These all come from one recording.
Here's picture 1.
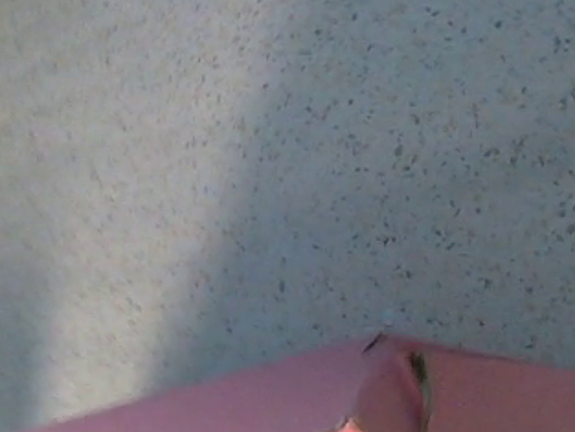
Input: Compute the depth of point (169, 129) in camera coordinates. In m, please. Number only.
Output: 0.434
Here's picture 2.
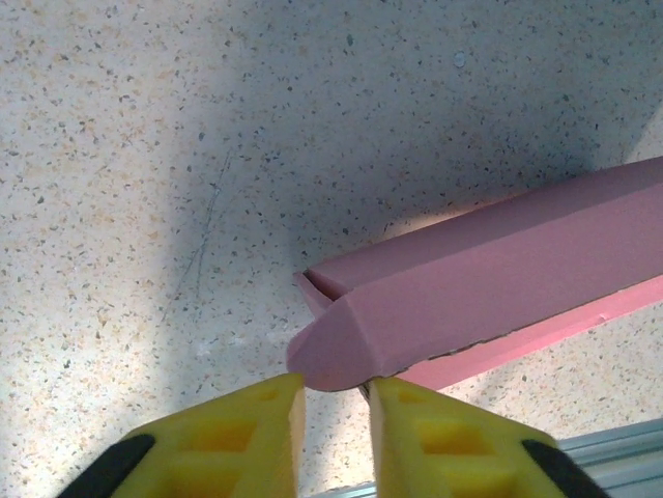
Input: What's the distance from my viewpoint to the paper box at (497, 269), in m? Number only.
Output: 0.104
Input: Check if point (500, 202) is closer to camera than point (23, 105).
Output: no
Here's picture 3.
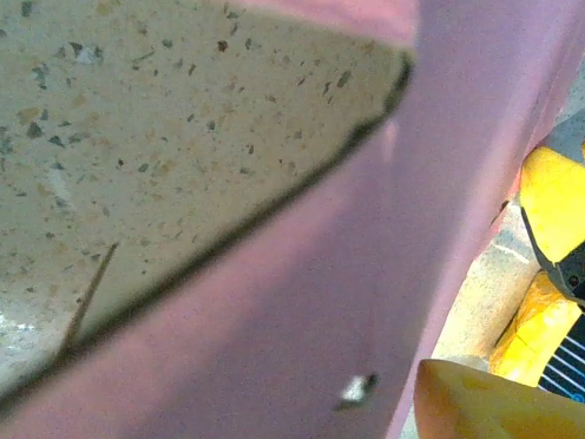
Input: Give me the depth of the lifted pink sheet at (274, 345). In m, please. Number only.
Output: 0.171
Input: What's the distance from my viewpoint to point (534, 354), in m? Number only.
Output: 0.394
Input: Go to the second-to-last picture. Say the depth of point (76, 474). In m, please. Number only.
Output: 0.258
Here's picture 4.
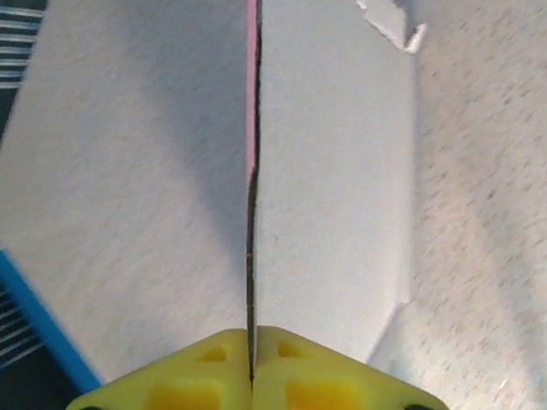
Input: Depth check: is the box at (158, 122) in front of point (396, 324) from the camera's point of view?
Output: no
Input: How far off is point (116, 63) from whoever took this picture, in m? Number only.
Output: 0.533
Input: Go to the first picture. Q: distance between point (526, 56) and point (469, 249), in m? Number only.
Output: 0.076
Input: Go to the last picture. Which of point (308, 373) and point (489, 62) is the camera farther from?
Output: point (489, 62)
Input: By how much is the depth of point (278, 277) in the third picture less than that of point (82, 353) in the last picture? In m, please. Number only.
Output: 0.552
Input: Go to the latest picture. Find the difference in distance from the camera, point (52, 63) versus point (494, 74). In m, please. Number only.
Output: 0.234
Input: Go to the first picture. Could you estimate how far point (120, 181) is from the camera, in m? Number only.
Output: 0.461
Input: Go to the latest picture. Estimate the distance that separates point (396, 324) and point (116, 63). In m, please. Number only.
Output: 0.402
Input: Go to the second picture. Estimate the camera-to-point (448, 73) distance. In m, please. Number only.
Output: 0.229
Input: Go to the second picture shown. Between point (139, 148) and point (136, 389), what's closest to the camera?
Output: point (139, 148)
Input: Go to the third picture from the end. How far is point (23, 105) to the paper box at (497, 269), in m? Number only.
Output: 0.234
